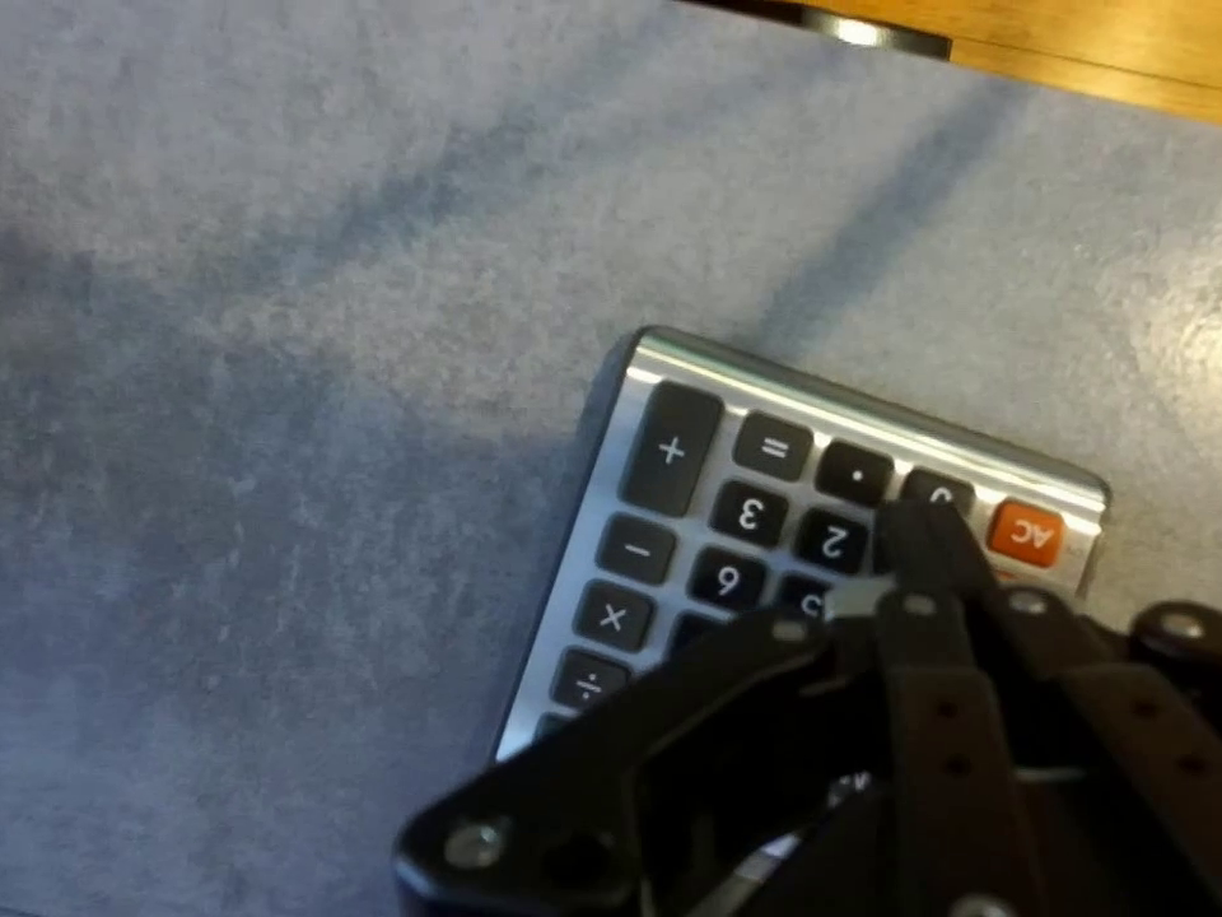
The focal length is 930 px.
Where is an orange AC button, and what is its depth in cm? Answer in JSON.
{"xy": [1029, 530], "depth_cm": 18.6}
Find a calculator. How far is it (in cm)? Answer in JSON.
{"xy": [751, 460], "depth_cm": 18.7}
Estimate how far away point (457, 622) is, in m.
0.201
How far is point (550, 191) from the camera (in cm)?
19.7
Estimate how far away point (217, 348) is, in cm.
19.9
